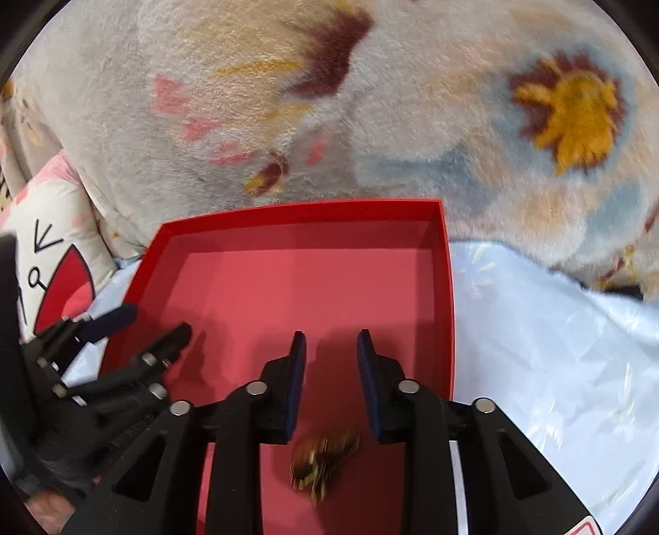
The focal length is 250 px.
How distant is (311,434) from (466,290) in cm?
12.9

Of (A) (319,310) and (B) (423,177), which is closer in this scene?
(B) (423,177)

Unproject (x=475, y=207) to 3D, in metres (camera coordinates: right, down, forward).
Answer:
(0.088, -0.042, 0.133)

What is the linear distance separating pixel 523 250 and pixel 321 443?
0.181 m

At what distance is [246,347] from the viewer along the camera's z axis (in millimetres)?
168

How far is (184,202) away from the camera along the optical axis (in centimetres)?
22.5

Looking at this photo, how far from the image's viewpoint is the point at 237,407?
66 mm

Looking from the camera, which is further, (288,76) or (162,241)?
(162,241)

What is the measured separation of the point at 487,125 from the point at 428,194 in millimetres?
61

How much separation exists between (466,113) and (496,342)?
125 mm

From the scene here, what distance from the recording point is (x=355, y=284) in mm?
168

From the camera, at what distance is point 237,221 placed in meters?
0.192

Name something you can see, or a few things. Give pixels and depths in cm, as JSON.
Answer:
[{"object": "gold watch", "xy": [323, 463], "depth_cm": 11.3}]

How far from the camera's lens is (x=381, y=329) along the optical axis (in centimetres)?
15.1

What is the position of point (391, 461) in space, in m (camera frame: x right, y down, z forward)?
(0.033, 0.101, 0.109)

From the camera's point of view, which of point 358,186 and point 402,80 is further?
point 358,186

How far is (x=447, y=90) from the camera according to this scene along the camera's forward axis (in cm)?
8.5

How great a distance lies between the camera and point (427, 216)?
15.2cm
